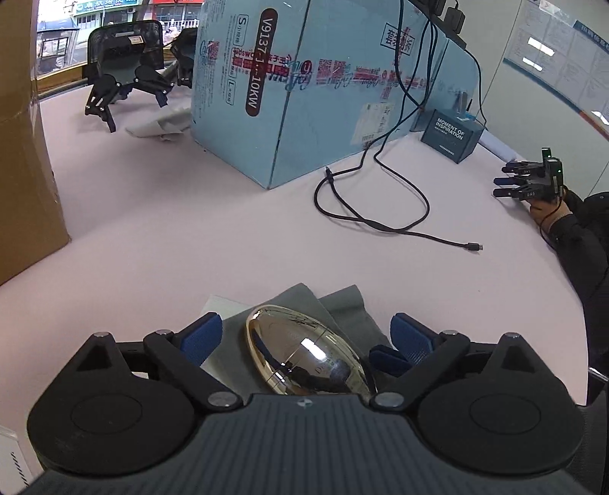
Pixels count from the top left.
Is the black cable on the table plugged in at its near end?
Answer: No, its near end is lying loose on the table.
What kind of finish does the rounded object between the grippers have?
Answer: Shiny and mirror-like
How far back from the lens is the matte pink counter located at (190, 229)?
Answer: 260mm
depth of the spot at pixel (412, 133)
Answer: 654mm
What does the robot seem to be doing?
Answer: It seems to be reaching with its gripper for a shiny oval object on a cloth, perhaps to pick it up or wipe it.
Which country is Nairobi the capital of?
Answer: Kenya
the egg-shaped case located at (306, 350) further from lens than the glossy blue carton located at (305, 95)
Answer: No
